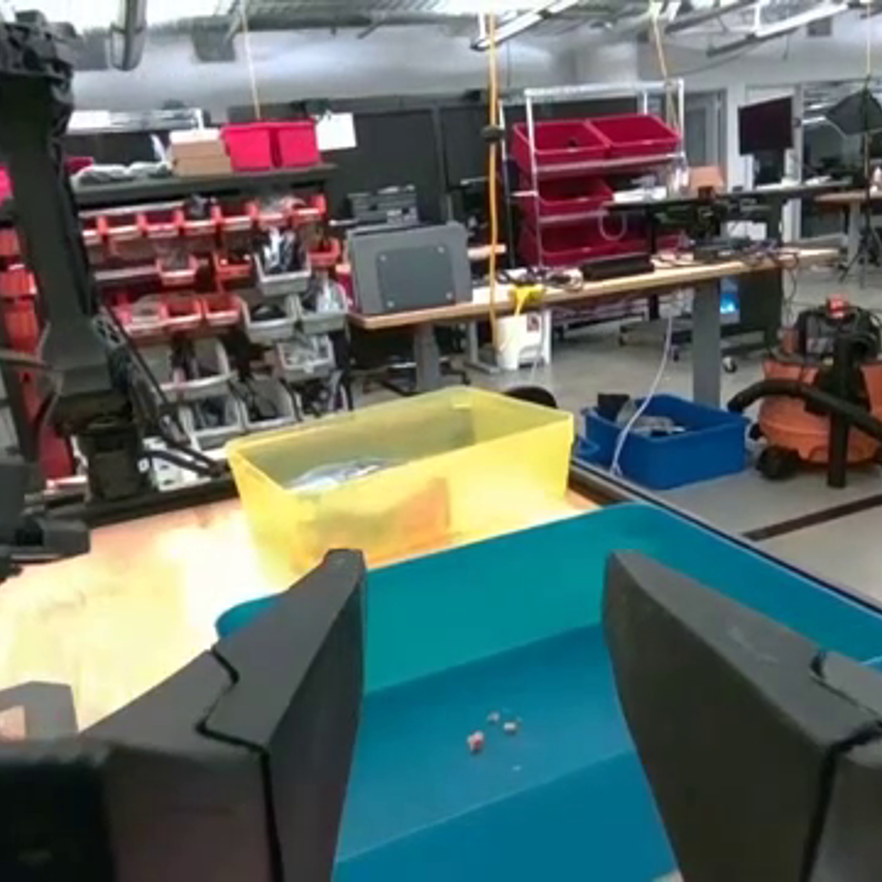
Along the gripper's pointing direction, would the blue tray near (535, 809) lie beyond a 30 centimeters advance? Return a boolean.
False
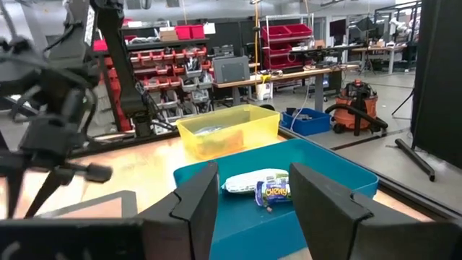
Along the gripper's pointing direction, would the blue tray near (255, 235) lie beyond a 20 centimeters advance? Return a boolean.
False
